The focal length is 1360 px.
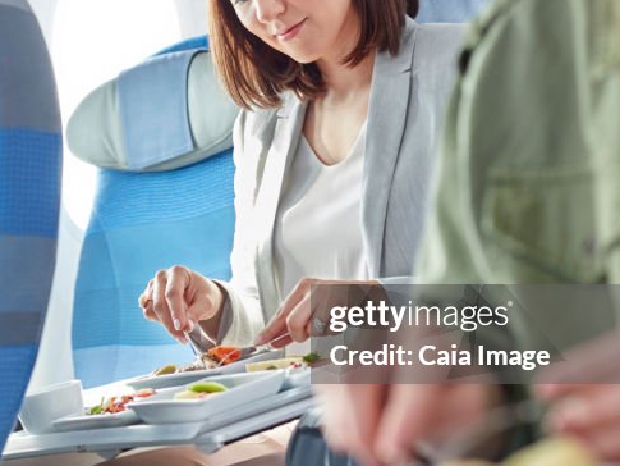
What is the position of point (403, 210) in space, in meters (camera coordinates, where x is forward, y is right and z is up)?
(1.92, 0.13, 0.03)

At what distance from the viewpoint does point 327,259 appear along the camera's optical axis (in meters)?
2.08

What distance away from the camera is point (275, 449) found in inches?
75.0

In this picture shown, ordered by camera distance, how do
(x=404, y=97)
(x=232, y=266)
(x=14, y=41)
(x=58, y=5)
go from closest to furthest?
(x=14, y=41) < (x=404, y=97) < (x=232, y=266) < (x=58, y=5)

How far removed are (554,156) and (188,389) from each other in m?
0.98

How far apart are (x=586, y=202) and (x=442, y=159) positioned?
107 millimetres

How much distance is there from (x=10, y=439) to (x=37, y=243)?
1.42 feet

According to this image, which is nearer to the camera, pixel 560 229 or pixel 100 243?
pixel 560 229

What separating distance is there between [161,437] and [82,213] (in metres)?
2.63

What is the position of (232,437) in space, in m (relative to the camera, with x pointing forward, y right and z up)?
(1.60, -0.09, -0.24)

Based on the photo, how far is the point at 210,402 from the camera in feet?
5.21

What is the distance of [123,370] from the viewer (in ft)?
9.27

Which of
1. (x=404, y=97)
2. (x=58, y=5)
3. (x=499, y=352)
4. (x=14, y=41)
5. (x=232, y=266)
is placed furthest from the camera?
(x=58, y=5)

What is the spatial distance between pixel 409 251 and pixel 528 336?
1.11 m

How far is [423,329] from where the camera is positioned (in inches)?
30.9

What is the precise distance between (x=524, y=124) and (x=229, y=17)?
1.52m

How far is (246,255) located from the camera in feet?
7.48

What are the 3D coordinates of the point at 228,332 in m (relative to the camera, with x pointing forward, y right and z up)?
(2.20, -0.13, -0.16)

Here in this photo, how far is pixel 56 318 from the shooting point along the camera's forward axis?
4.33m

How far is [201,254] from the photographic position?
2.70 metres

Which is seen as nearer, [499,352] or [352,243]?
[499,352]

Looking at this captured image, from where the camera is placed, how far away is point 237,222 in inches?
95.6
